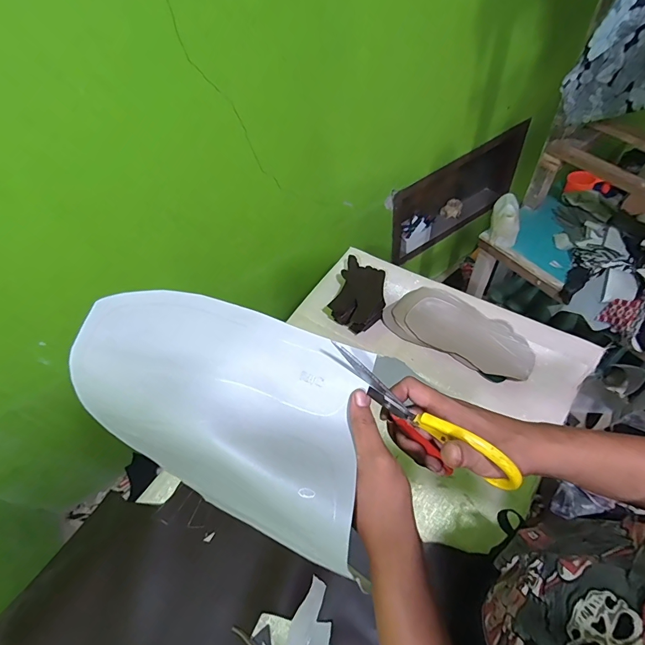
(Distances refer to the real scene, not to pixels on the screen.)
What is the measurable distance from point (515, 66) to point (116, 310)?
1371 mm

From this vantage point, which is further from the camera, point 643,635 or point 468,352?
point 468,352

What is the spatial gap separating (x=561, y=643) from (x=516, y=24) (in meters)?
1.35

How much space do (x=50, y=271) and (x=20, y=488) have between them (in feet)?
2.62

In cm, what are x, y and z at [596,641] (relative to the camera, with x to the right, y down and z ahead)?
(18.2, 21.2, 26.3)

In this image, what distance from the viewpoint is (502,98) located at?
128.0 cm

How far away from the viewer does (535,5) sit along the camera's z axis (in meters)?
1.05

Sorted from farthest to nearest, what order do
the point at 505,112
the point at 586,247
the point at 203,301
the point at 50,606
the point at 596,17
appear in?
the point at 505,112 → the point at 586,247 → the point at 596,17 → the point at 50,606 → the point at 203,301

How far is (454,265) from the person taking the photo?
1.81 meters

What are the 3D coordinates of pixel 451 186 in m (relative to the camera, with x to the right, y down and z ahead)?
(0.531, -0.563, 1.632)

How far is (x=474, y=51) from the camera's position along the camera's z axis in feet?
3.61

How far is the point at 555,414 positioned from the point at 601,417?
2.650 feet

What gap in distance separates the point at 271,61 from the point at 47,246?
0.62m

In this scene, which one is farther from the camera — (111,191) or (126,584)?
(111,191)

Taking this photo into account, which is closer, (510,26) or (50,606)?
(50,606)

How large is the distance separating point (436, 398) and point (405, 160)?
1.05 m

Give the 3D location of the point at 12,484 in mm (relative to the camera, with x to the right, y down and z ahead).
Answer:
(-941, 491, 1200)

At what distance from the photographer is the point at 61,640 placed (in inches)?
24.94

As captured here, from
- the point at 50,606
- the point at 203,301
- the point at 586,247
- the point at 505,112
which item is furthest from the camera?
the point at 505,112

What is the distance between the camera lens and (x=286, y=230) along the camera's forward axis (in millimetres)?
1138

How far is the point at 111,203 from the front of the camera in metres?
0.90

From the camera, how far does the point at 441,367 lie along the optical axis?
0.83 m

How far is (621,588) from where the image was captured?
27.4cm
